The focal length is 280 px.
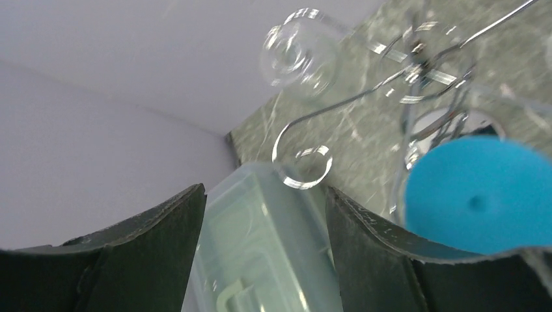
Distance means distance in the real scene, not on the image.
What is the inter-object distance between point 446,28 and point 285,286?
19.73 inches

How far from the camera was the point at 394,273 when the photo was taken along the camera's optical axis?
0.063 m

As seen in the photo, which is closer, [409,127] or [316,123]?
[409,127]

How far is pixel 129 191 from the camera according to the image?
46.5 centimetres

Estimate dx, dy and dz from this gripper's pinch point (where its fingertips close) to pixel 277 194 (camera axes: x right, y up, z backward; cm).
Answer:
(1.0, -3.9, -28.2)

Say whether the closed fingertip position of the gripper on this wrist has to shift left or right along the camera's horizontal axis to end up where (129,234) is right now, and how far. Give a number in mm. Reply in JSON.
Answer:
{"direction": "left", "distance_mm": 36}

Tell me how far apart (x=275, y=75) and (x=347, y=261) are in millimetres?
183

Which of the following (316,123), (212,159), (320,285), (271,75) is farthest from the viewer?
(212,159)

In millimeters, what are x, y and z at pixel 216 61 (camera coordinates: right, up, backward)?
(-118, 193, -562)

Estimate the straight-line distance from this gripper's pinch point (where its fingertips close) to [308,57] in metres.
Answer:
0.149

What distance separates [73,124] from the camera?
0.450 m

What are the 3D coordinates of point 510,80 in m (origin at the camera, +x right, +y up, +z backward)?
(0.357, 0.117, -0.422)

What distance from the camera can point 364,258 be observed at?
0.083m

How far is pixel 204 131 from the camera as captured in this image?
729 millimetres

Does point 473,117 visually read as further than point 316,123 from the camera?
No

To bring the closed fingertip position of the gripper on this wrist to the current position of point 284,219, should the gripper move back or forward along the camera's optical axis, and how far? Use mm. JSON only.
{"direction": "forward", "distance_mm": 254}

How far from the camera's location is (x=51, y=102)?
1.448 ft

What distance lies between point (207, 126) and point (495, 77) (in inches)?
23.35

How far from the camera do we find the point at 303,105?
0.633m

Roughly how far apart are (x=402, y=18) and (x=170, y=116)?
529 mm

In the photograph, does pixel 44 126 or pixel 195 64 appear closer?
pixel 44 126

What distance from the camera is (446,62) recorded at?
47.8cm

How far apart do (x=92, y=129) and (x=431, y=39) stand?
61.3 centimetres

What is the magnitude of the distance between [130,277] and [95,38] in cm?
49.6

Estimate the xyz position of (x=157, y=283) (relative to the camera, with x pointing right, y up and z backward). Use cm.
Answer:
(-3.8, -4.0, -8.9)

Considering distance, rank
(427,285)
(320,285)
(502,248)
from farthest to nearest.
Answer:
(320,285) > (502,248) > (427,285)

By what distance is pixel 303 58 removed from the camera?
24.3 centimetres
